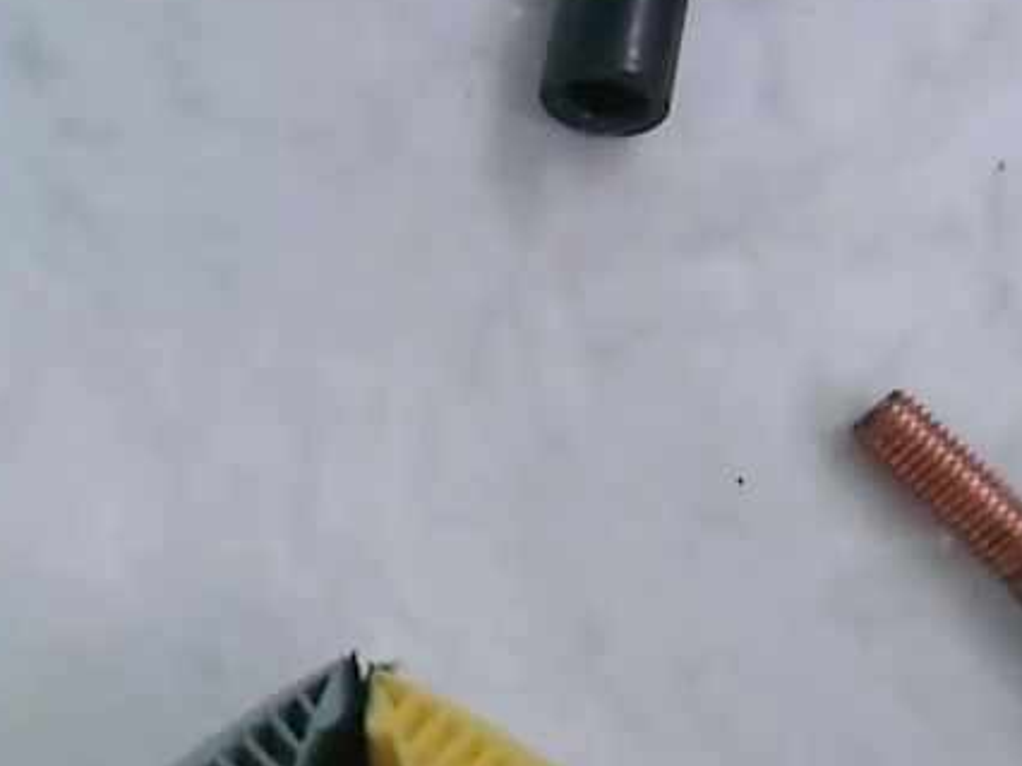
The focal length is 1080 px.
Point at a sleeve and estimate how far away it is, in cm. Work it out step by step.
Location: (622, 22)
Edges: (554, 14), (679, 36)
Apparent span = sqrt((679 - 554)**2 + (36 - 14)**2) = 127 px
True span ~ 1.7 cm
Depth = focal length * true span / apparent span = 1080 * 1.7 / 127 = 14.5 cm
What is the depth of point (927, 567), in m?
0.145
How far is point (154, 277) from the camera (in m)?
0.157
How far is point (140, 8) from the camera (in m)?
0.165
